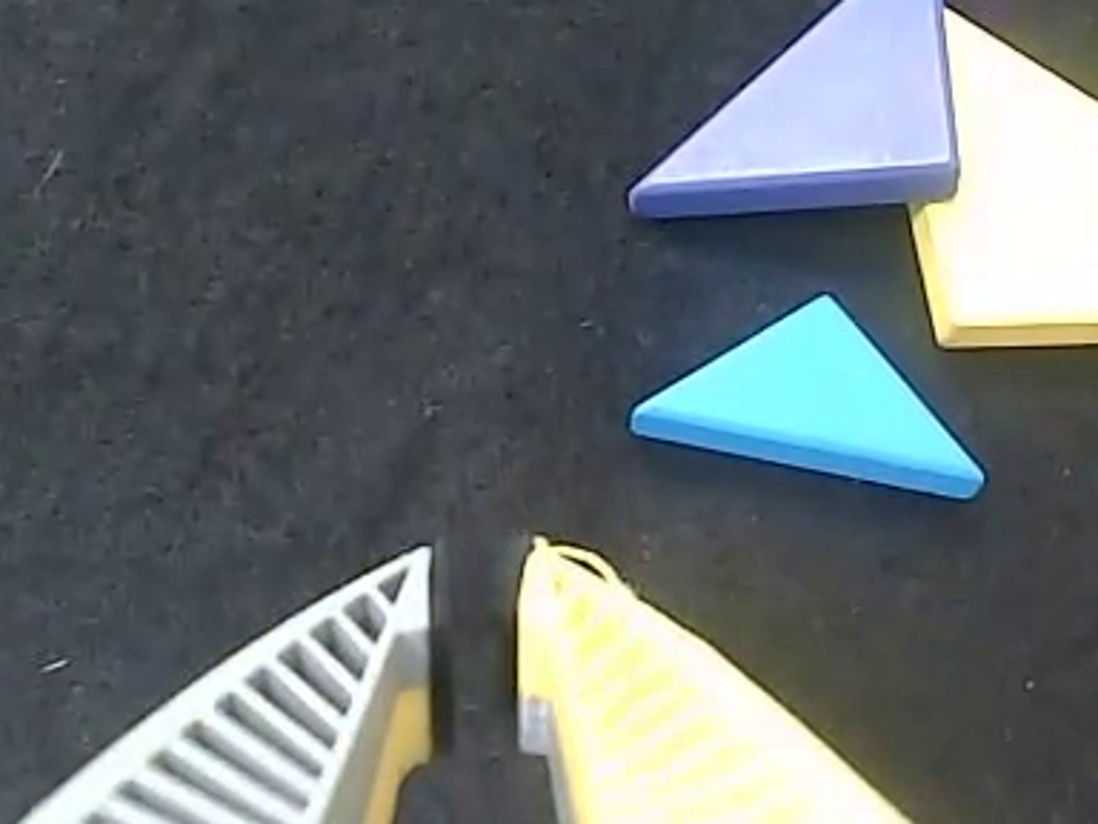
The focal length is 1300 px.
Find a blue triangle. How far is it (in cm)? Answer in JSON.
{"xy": [810, 399], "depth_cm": 18.1}
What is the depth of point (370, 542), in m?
0.18
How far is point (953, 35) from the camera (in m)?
0.21
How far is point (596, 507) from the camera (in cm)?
18.3
